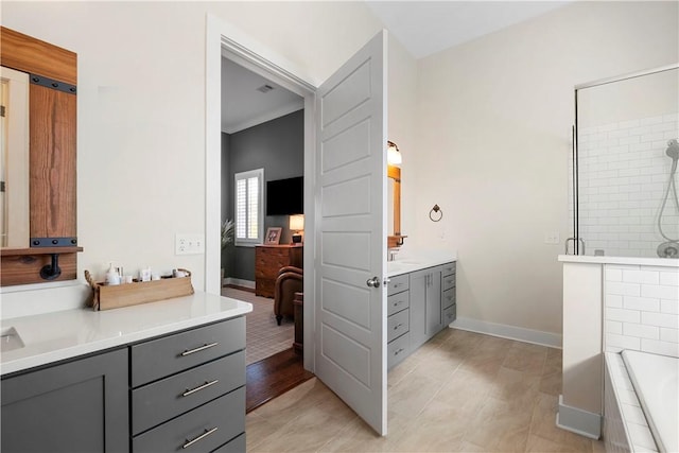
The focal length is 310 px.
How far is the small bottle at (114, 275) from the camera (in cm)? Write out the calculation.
Endpoints: (112, 263), (112, 285)
True span ≈ 9.2 cm
Apparent span = 285 − 263 = 22 px
Depth = focal length × true span ÷ apparent span = 310 × 9.2 ÷ 22 = 129.6 cm
